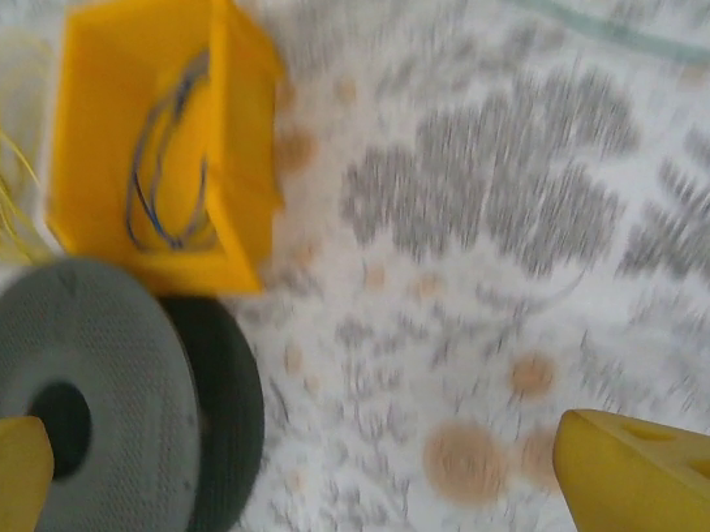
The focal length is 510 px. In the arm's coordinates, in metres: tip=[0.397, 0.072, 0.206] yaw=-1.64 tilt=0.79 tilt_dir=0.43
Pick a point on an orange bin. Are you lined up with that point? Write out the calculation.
Orange bin: pixel (132, 43)
Spot straight below the gripper: (461, 390)
Offset right in the image ≈ -0.183 m
Offset up in the image ≈ 0.223 m
Image right, in the arm's axes = (cos(yaw), sin(yaw)) = (cos(-1.64), sin(-1.64)) = (-0.069, -0.998)
Image up, in the arm's axes = (-sin(yaw), cos(yaw)) = (0.998, -0.069)
Move = offset right * image right + offset up * image up = -0.183 * (-0.069, -0.998) + 0.223 * (0.998, -0.069) = (0.235, 0.167) m
Goal = tip + move = (0.397, 0.072) + (0.235, 0.167) = (0.632, 0.239) m
Length of the move = sqrt(0.235^2 + 0.167^2) = 0.288 m
Lined up (within 0.02 m)? 0.288 >= 0.02, so no
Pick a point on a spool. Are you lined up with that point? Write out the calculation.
Spool: pixel (77, 350)
Spot straight below the gripper: (461, 390)
Offset right in the image ≈ -0.197 m
Offset up in the image ≈ 0.023 m
Image right, in the arm's axes = (cos(yaw), sin(yaw)) = (cos(-1.64), sin(-1.64)) = (-0.069, -0.998)
Image up, in the arm's axes = (-sin(yaw), cos(yaw)) = (0.998, -0.069)
Move = offset right * image right + offset up * image up = -0.197 * (-0.069, -0.998) + 0.023 * (0.998, -0.069) = (0.037, 0.195) m
Goal = tip + move = (0.397, 0.072) + (0.037, 0.195) = (0.434, 0.267) m
Length of the move = sqrt(0.037^2 + 0.195^2) = 0.198 m
Lined up (within 0.02 m)? 0.198 >= 0.02, so no
